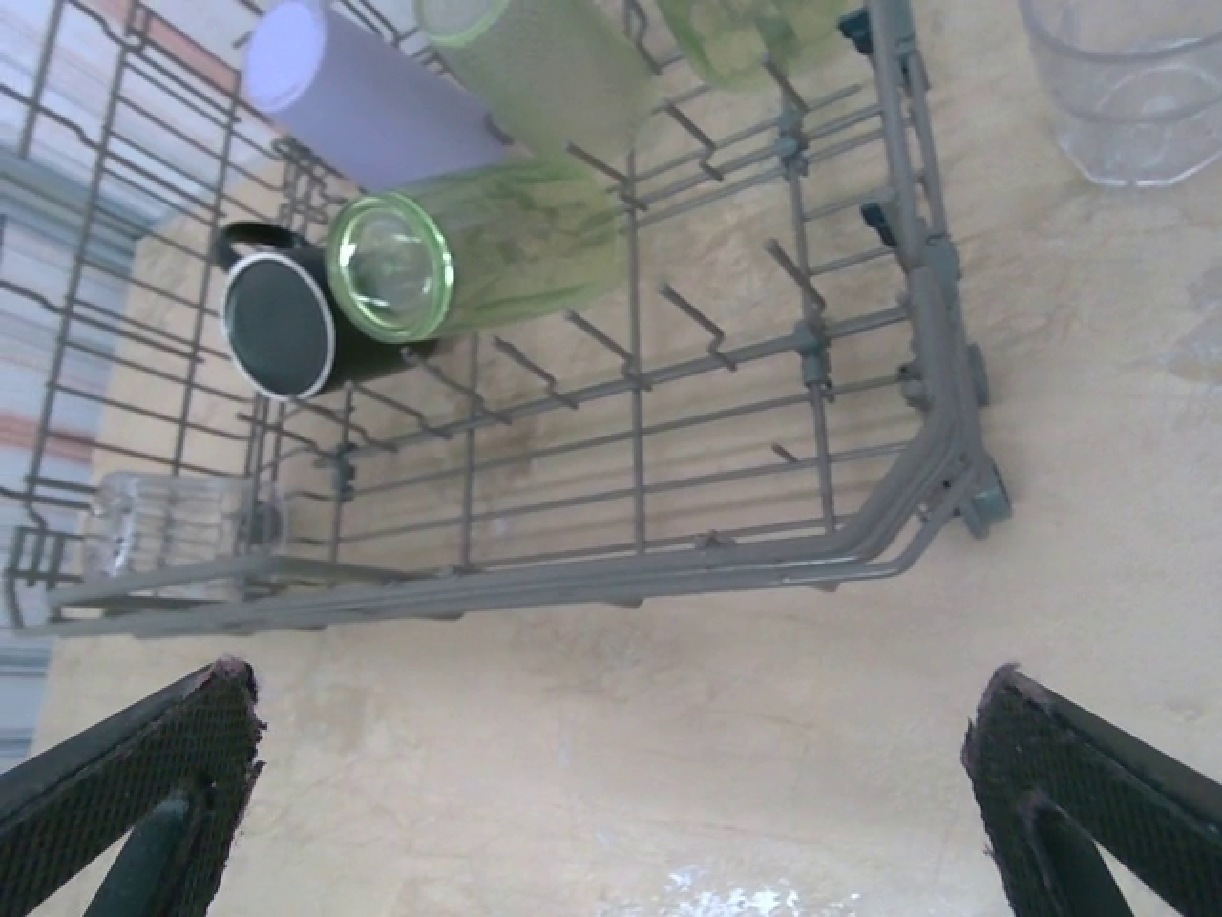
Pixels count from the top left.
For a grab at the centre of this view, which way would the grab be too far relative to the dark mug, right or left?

Right.

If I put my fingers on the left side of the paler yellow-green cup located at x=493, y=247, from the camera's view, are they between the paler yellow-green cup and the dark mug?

Yes.

